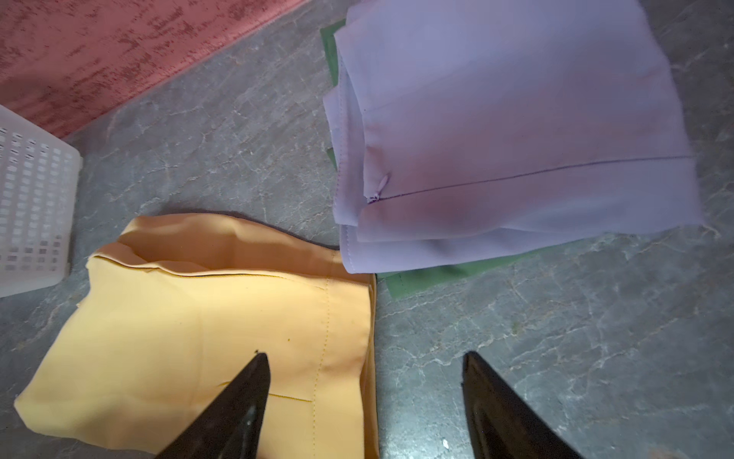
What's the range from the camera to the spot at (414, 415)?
8.2 inches
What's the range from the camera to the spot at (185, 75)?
14.2 inches
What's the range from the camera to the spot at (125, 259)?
9.8 inches
